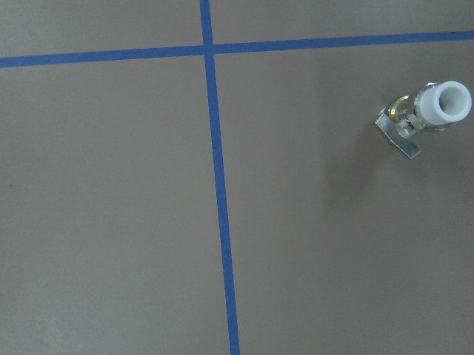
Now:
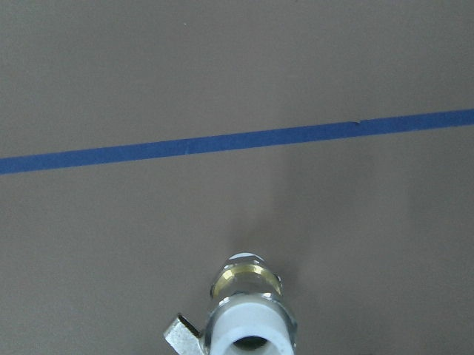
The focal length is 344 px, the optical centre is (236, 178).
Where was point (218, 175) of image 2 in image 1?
[374, 60]
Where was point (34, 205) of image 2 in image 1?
[262, 74]
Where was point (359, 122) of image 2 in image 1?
[453, 33]
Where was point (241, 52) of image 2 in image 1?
out of view
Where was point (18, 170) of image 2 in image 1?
[254, 52]
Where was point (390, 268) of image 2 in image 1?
[472, 122]
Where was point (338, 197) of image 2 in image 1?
[442, 77]
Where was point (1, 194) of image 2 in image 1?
[242, 67]
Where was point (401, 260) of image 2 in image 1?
out of view
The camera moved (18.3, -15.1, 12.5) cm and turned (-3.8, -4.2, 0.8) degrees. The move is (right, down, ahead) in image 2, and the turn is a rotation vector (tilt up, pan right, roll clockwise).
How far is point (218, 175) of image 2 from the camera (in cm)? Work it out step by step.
In image 1: (374, 60)
Lens distortion: small
Without the rotation = (374, 60) rotated by (3.8, 4.2, -0.8) degrees = (406, 27)
Shift in x = 406 - 218 = 188 px
Pixels from centre = 406 - 236 = 170 px
Depth = (focal length × move right - pixels from centre × move ahead) / shift = (344 × 18.3 - 170 × 12.5) / 188 = (6295.2 - 2125) / 188 = 4170.2 / 188 = 22.2 cm
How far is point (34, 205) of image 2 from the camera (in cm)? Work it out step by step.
In image 1: (262, 74)
Lens distortion: small
Without the rotation = (262, 74) rotated by (3.8, 4.2, -0.8) degrees = (287, 47)
Shift in x = 287 - 34 = 253 px
Pixels from centre = 287 - 236 = 51 px
Depth = (focal length × move right - pixels from centre × move ahead) / shift = (344 × 18.3 - 51 × 12.5) / 253 = (6295.2 - 637.5) / 253 = 5657.7 / 253 = 22.4 cm
